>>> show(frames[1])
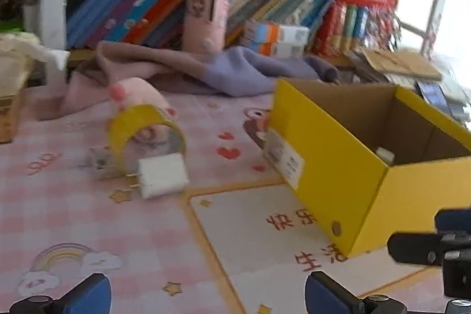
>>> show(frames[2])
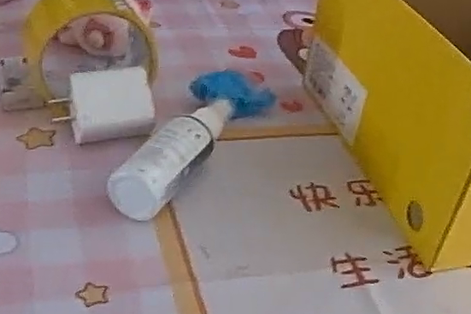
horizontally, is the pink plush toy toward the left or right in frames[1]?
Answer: Left.
